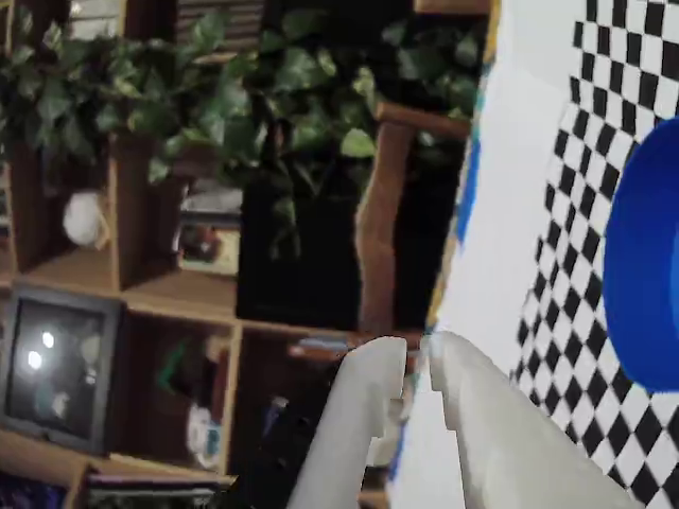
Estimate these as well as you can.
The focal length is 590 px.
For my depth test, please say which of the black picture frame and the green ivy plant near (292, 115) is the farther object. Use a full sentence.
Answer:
Comparing the green ivy plant near (292, 115) and the black picture frame, the more distant object is the black picture frame.
